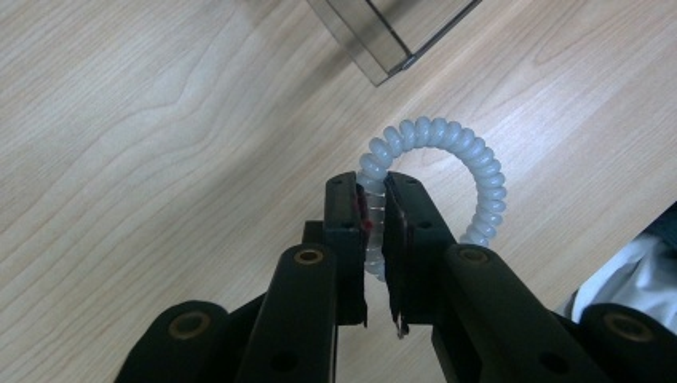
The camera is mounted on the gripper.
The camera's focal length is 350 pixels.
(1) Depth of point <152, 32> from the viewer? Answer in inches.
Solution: 7.3 in
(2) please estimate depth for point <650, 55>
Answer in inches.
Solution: 8.2 in
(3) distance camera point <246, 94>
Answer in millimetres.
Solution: 192 mm
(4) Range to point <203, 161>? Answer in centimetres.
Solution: 19.3 cm
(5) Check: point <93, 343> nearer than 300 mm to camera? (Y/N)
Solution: Y
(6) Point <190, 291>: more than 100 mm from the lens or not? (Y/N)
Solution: Y
